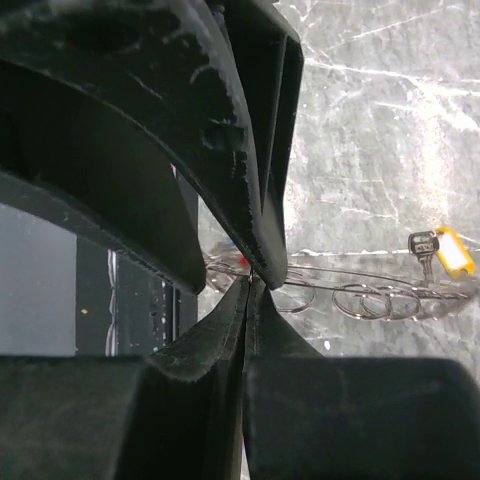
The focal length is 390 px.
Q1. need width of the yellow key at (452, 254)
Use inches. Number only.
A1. 0.9

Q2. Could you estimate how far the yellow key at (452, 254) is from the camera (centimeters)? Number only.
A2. 33.8

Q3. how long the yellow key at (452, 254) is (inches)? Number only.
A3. 1.8

